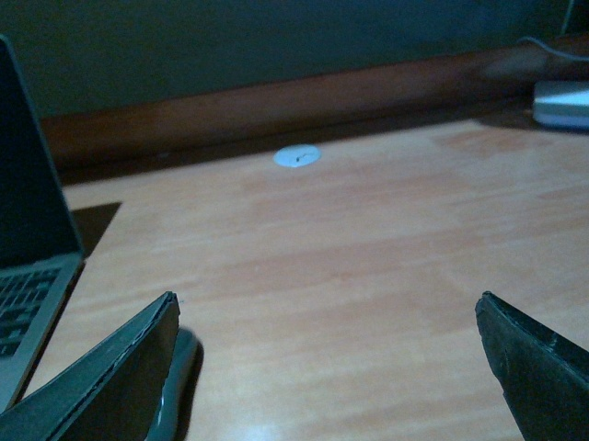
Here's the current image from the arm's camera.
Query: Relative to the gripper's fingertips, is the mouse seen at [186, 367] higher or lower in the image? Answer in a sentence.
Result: The mouse seen at [186, 367] is lower in the image.
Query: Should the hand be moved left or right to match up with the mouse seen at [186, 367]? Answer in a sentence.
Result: Aligning the TCP with the mouse seen at [186, 367] requires a shift to the left.
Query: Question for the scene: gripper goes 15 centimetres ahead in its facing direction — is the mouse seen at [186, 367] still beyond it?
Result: No
